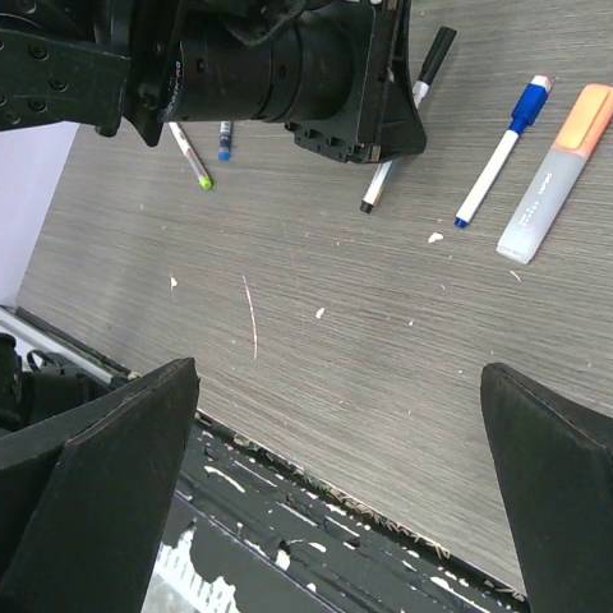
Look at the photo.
From the camera's own point of view, is the orange-ended pen at column 597, row 105 toward its left or right?
right

Pulling the orange-ended pen at column 597, row 105 to centre it in the picture: is the trailing edge its left or right side?
right

